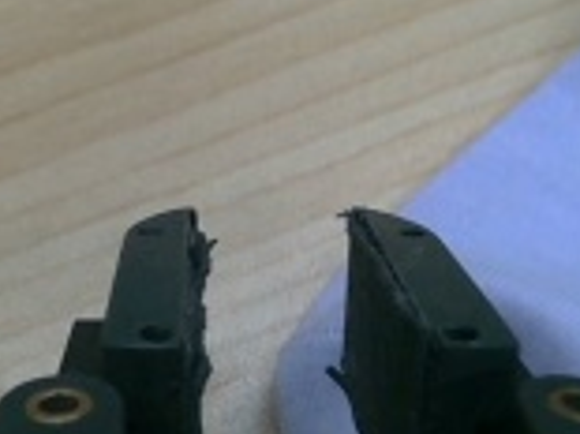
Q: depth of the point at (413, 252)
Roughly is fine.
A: 9 centimetres
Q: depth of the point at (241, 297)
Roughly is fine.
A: 14 centimetres
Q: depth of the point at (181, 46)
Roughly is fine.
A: 16 centimetres
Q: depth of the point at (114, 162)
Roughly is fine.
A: 15 centimetres
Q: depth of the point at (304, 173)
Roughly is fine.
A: 15 centimetres
